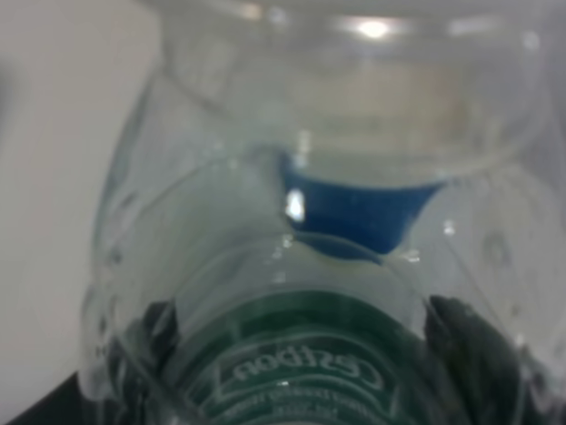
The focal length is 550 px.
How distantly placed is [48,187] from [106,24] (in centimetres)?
15.9

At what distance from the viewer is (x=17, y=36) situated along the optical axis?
1.181ft

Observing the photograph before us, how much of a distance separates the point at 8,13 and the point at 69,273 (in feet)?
0.767

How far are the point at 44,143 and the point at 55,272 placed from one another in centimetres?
8.8

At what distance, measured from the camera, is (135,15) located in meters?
0.393

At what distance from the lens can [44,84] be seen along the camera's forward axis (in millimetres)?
329

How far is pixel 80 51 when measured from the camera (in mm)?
355

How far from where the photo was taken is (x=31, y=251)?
0.812 feet

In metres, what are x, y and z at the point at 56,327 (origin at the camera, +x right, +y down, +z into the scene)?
(-0.091, 0.046, 0.223)

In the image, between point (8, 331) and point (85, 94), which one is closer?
point (8, 331)

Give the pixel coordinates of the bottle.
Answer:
(304,358)

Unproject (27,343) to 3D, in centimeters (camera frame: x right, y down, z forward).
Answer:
(-10.1, 5.2, 21.8)

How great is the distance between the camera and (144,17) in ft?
1.285

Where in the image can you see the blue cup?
[358, 207]

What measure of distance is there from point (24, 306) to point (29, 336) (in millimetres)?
15

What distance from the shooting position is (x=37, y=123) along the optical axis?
1.000ft

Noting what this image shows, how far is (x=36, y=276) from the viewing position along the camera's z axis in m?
0.239

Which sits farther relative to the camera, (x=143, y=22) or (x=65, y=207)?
(x=143, y=22)
